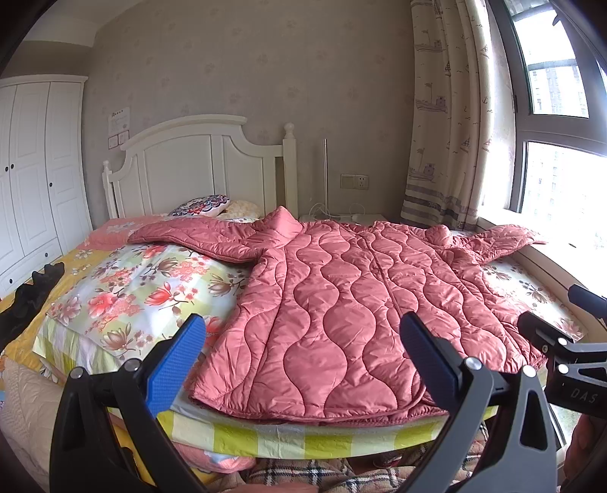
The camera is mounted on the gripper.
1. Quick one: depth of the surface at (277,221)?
22.2 in.
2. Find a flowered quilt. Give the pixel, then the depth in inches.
(132,287), 14.3 in
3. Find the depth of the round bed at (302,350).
Not in frame.
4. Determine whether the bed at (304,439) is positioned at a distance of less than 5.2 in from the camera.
No.
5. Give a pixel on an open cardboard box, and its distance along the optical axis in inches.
Not in the image.
